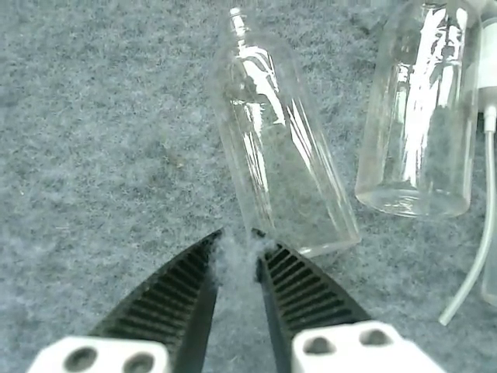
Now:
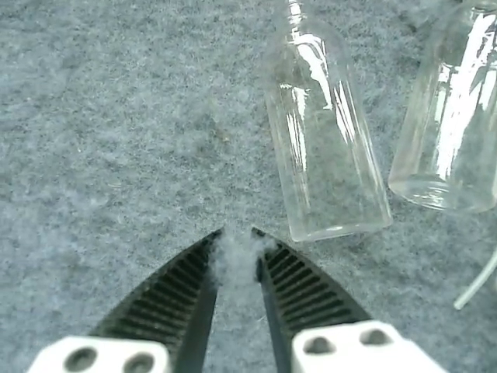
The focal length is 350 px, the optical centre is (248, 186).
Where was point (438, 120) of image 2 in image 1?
[402, 123]
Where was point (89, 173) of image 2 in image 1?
[34, 217]
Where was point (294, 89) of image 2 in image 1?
[248, 105]
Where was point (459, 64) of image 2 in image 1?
[414, 63]
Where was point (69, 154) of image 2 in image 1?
[11, 198]
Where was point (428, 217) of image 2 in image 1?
[403, 226]
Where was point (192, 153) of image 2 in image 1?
[144, 183]
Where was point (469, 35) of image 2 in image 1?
[421, 32]
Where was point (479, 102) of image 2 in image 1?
[438, 101]
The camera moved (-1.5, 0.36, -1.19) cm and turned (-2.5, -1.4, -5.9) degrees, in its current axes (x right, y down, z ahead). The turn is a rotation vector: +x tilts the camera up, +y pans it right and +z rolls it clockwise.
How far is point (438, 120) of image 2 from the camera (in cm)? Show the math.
Match in image 1: (402, 123)
Lens distortion: small
Without the rotation = (402, 123) rotated by (2.5, 1.4, 5.9) degrees = (420, 123)
Disparity in x = 420 - 438 = -18 px
Pixels from centre = 420 - 248 = 172 px
Depth = (focal length · move right - pixels from centre · move ahead) / disparity = (350 · (-1.5) - 172 · (-1.19)) / (-18) = (-525 - (-204.68)) / (-18) = -320.32 / (-18) = 17.8 cm
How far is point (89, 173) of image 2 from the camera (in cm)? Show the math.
Match in image 1: (34, 217)
Lens distortion: small
Without the rotation = (34, 217) rotated by (2.5, 1.4, 5.9) degrees = (45, 180)
Disparity in x = 45 - 89 = -44 px
Pixels from centre = 45 - 248 = -203 px
Depth = (focal length · move right - pixels from centre · move ahead) / disparity = (350 · (-1.5) - (-203) · (-1.19)) / (-44) = (-525 - 241.57) / (-44) = -766.57 / (-44) = 17.4 cm
